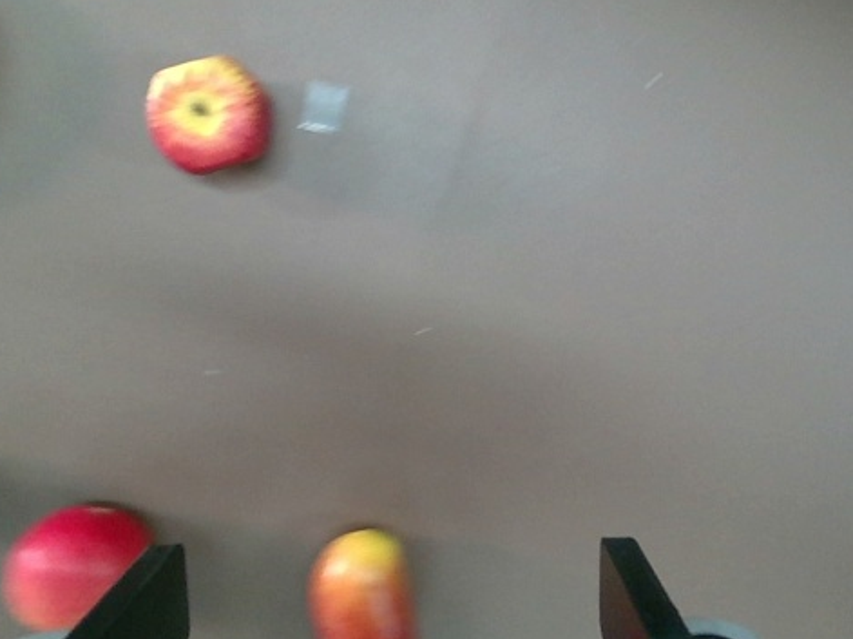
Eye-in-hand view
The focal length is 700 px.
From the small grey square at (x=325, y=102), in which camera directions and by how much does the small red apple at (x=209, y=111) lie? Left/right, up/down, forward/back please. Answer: Left by 5.6 cm, down by 2.1 cm and back by 6.0 cm
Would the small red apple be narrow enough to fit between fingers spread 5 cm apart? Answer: No
